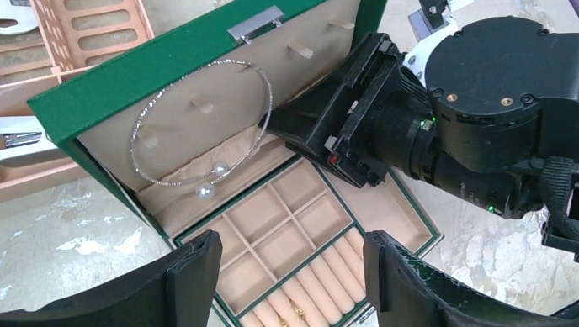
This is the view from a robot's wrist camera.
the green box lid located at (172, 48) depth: 189 mm.
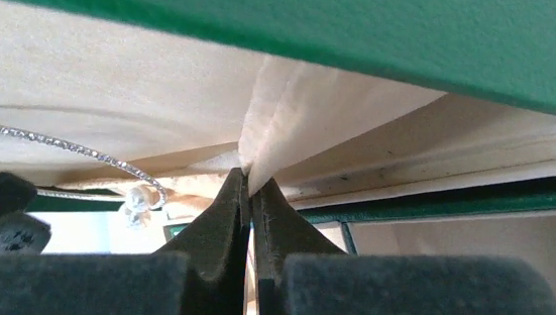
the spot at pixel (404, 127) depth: 115 mm.
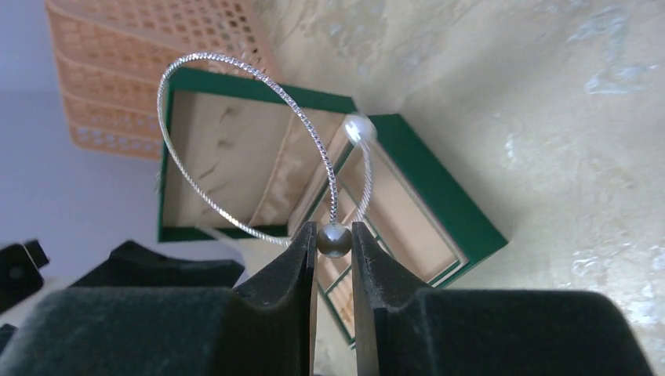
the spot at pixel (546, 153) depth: 264 mm.
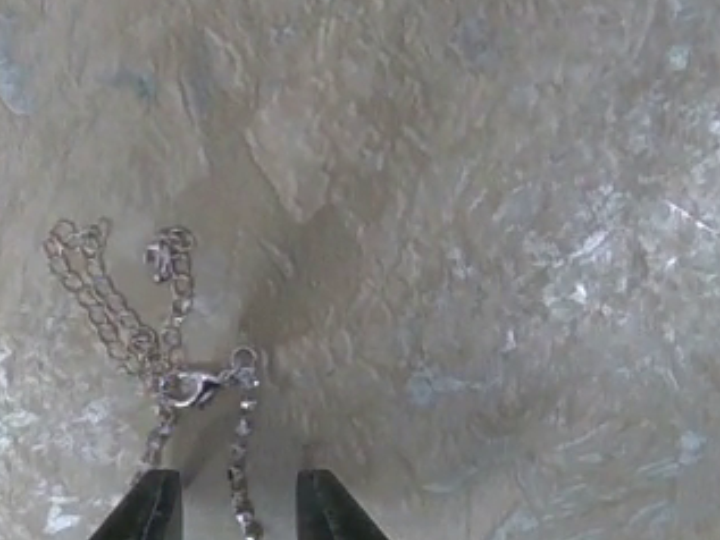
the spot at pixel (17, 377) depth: 146 mm.
